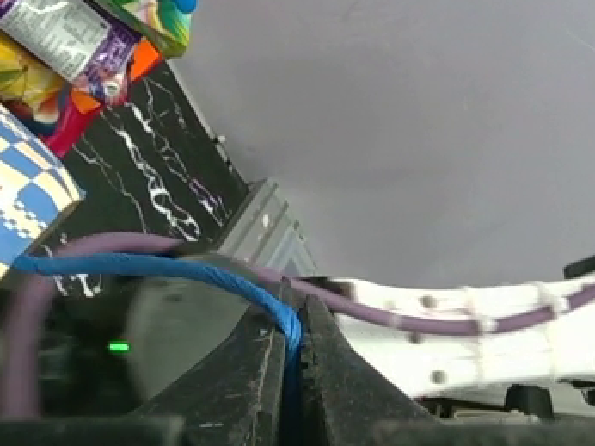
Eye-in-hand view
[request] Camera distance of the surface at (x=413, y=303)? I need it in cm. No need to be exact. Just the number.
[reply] 32
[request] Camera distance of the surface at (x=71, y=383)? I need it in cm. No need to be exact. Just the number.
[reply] 24
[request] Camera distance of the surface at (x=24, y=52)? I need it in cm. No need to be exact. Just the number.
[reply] 45
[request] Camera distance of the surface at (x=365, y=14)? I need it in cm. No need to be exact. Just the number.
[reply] 65
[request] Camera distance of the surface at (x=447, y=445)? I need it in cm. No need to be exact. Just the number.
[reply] 3
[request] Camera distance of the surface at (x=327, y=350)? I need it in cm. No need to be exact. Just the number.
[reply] 10
